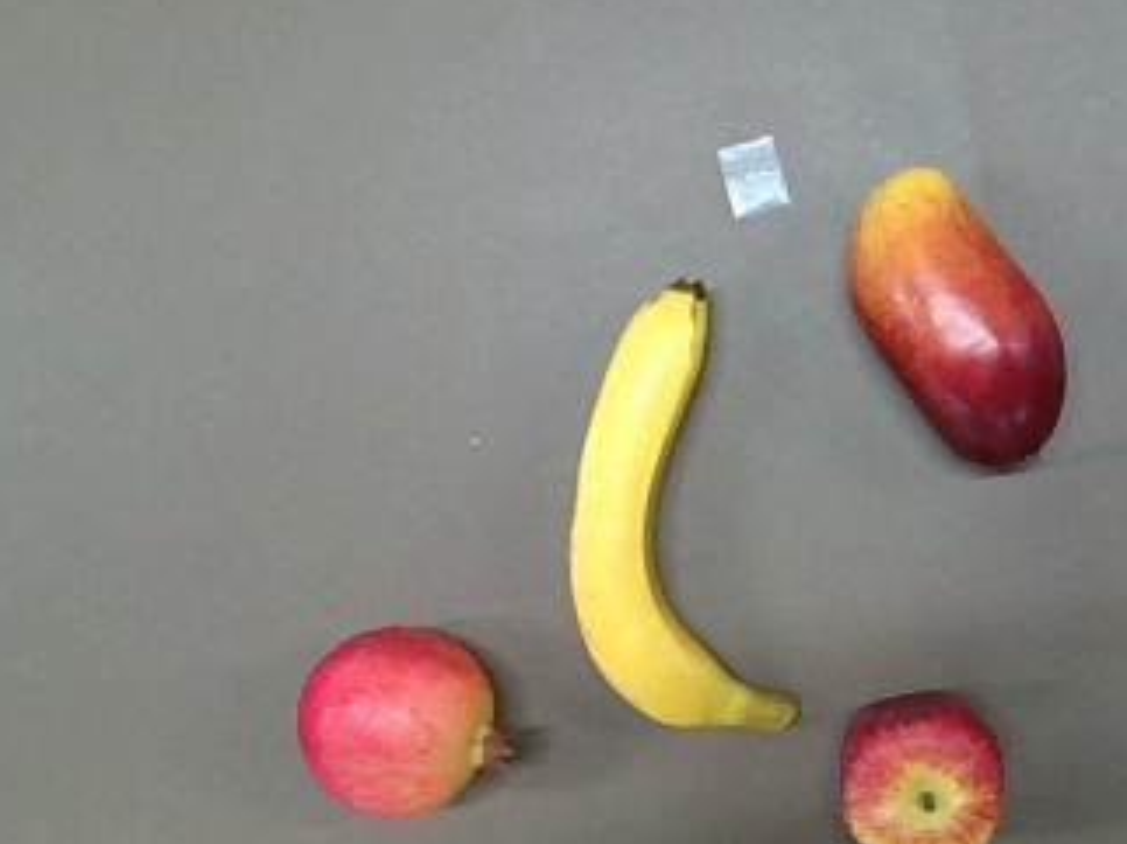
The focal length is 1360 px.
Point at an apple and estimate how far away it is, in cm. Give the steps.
Pixel: (922, 761)
Opposite edges: (841, 779), (1002, 779)
Span in pixels = 1002 - 841 = 161 px
Physical span ≈ 6.2 cm
Distance = focal length × physical span / span in pixels = 1360 × 6.2 / 161 = 52.4 cm
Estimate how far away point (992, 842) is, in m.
0.583
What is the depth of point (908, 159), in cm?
55.6
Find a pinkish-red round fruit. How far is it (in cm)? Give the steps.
Pixel: (400, 709)
Opposite edges: (305, 761), (488, 683)
Span in pixels = √((488 - 305)² + (761 - 683)²) = 199 px
Physical span ≈ 7.7 cm
Distance = focal length × physical span / span in pixels = 1360 × 7.7 / 199 = 52.6 cm
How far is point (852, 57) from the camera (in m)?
0.553
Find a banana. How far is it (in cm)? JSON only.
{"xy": [642, 642], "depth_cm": 55.2}
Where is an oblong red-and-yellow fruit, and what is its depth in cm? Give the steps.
Pixel: (950, 309)
Opposite edges: (868, 202), (1047, 440)
Span in pixels = √((1047 - 868)² + (440 - 202)²) = 298 px
Physical span ≈ 11.5 cm
Distance = focal length × physical span / span in pixels = 1360 × 11.5 / 298 = 52.5 cm
